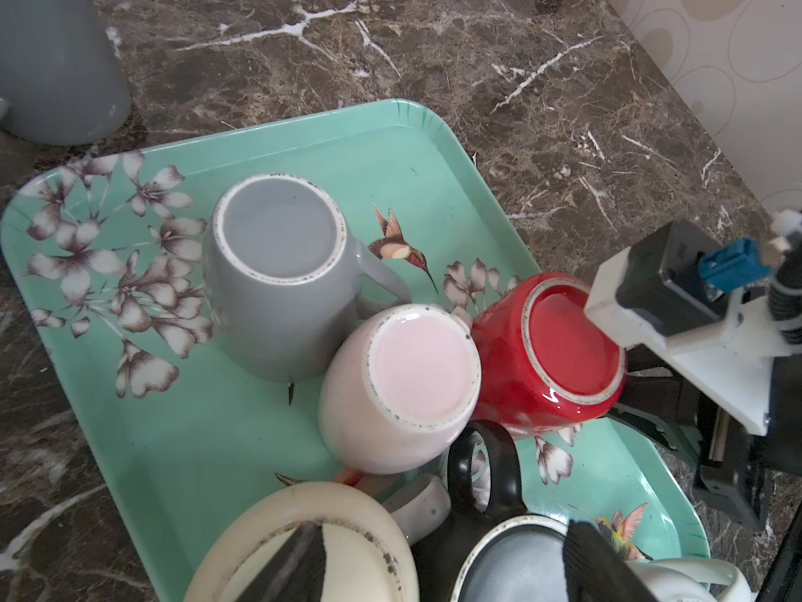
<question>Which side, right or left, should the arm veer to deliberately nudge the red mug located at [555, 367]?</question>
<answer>right</answer>
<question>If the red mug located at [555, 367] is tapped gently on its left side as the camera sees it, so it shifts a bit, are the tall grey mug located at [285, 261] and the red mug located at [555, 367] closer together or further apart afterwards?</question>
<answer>further apart</answer>
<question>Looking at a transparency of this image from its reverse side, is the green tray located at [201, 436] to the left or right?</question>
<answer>right</answer>
